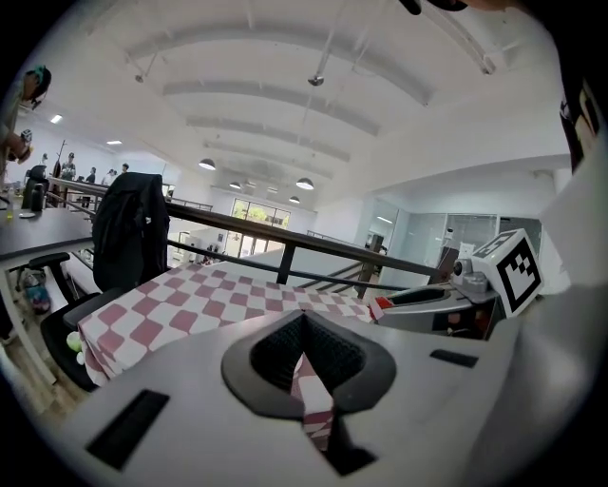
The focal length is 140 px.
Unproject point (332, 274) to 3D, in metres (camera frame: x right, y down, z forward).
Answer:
(0.503, 0.539, 2.354)

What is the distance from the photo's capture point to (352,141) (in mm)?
3106

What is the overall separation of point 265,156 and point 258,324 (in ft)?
18.056

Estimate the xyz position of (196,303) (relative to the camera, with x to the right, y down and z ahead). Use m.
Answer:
(-0.350, 0.203, 0.390)

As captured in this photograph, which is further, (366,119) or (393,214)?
(393,214)

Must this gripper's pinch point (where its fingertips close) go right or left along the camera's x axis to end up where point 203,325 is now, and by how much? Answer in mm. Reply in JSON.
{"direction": "left", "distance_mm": 280}

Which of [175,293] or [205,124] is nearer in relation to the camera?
[175,293]

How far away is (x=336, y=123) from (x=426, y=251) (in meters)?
3.878

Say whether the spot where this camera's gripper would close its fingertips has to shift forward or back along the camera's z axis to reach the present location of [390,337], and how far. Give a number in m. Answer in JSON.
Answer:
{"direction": "back", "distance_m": 0.053}

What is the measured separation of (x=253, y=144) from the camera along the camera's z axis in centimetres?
406.4

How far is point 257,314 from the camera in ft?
1.490

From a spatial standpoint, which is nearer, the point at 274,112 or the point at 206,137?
the point at 274,112

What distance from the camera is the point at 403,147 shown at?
197.1 cm

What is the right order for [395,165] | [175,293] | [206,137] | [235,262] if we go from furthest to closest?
[206,137] → [395,165] → [235,262] → [175,293]

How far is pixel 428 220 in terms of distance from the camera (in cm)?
309.7

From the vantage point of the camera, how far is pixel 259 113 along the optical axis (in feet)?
9.153

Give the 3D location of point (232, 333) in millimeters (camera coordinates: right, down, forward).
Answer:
(-37, 48, 64)

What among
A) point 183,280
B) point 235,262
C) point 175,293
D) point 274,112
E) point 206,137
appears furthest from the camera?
point 206,137

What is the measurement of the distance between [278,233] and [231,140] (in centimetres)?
513.2

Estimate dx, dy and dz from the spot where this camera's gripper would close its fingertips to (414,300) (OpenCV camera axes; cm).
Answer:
(14.8, 2.7, 5.1)

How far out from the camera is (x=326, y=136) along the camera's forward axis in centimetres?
321.4

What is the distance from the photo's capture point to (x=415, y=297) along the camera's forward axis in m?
0.161

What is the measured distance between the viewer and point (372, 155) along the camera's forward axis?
2.889 meters

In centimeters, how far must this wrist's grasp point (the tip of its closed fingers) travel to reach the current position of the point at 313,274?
77.3

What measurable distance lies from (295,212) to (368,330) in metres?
6.183

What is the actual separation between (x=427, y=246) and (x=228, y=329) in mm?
4480

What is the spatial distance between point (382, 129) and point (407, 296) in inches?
149.42
